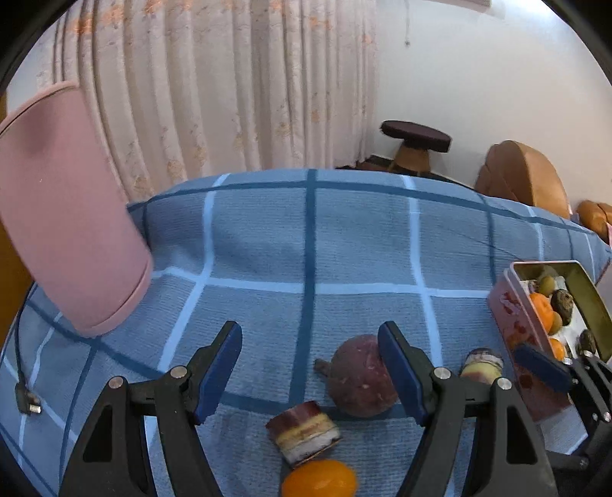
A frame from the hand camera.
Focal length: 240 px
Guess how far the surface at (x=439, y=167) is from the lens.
Around 202.6 centimetres.
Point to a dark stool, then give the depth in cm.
(x=415, y=143), 157.6 centimetres
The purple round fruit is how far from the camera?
The purple round fruit sits about 10.9 centimetres away.
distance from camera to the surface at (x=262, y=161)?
119.5 centimetres, roughly.
